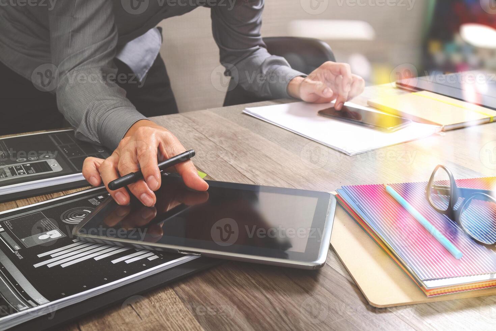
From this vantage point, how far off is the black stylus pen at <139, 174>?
Approximately 21.9in
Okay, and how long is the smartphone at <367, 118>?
Approximately 5.5in
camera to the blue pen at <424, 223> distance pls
Approximately 18.9in
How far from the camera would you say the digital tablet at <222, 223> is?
Approximately 19.5in
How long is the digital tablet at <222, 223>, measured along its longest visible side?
Approximately 9.3in
